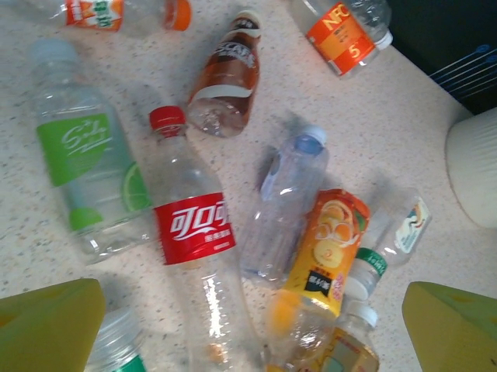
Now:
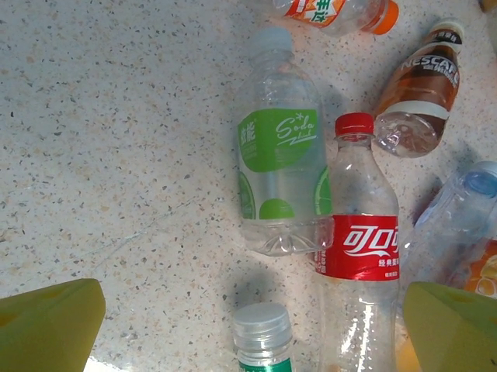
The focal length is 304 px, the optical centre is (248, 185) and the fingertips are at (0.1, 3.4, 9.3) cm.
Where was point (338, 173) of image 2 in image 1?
[157, 167]
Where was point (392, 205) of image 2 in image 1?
[211, 184]
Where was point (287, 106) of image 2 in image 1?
[71, 115]
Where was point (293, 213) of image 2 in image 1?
[102, 217]
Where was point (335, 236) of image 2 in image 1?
[160, 227]
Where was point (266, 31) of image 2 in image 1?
[38, 44]
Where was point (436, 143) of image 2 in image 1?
[245, 119]
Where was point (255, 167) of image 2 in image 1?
[53, 182]
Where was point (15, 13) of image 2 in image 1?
out of view
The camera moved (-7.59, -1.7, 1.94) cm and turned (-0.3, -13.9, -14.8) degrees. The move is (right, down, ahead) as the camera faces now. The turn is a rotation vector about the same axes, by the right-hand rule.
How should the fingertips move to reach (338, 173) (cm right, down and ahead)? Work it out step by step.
Same point in image 1: (157, 167)
Lens distortion: small
Without the rotation = (157, 167) rotated by (0.3, 13.9, 14.8) degrees = (240, 154)
Shift in x = 240 - 338 = -98 px
Pixels from centre = 240 - 248 = -8 px
Depth = (focal length * move right - pixels from centre * move ahead) / shift = (304 * (-7.59) - (-8) * 1.94) / (-98) = (-2307.36 - (-15.52)) / (-98) = -2291.84 / (-98) = 23.4 cm
Right of the camera = (x - centre x) * depth / focal length = (338 - 248) * 23.4 / 304 = 6.9 cm
Down from the camera = (y - centre y) * depth / focal length = (173 - 185) * 23.4 / 304 = -0.9 cm
From the fingertips = (right, down, depth) - fingertips = (6.9, -0.9, 23.4) - (0.1, 3.4, 9.3) = (6.8, -4.3, 14.1) cm
Is that point where the fingertips would close? no
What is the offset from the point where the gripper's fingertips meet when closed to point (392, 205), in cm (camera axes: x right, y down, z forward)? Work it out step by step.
Same point in image 1: (211, 184)
Lens distortion: small
Without the rotation = (211, 184) rotated by (0.3, 13.9, 14.8) degrees = (286, 183)
Shift in x = 286 - 392 = -106 px
Pixels from centre = 286 - 248 = 38 px
Depth = (focal length * move right - pixels from centre * move ahead) / shift = (304 * (-7.59) - 38 * 1.94) / (-106) = (-2307.36 - 73.72) / (-106) = -2381.08 / (-106) = 22.5 cm
Right of the camera = (x - centre x) * depth / focal length = (392 - 248) * 22.5 / 304 = 10.7 cm
Down from the camera = (y - centre y) * depth / focal length = (205 - 185) * 22.5 / 304 = 1.5 cm
From the fingertips = (right, down, depth) - fingertips = (10.7, 1.5, 22.5) - (0.1, 3.4, 9.3) = (10.6, -1.9, 13.2) cm
Is that point where the fingertips would close? no
